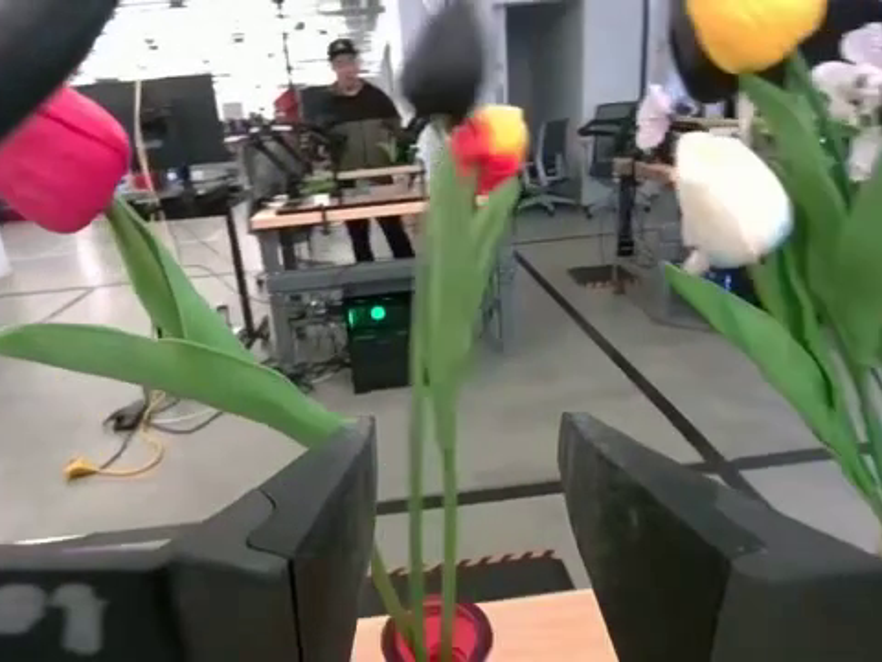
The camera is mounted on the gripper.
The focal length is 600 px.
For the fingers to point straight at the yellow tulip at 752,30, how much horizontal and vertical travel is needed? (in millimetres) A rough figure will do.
Right: 97 millimeters, then up: 83 millimeters.

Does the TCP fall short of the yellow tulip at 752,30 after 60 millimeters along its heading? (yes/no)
Yes.

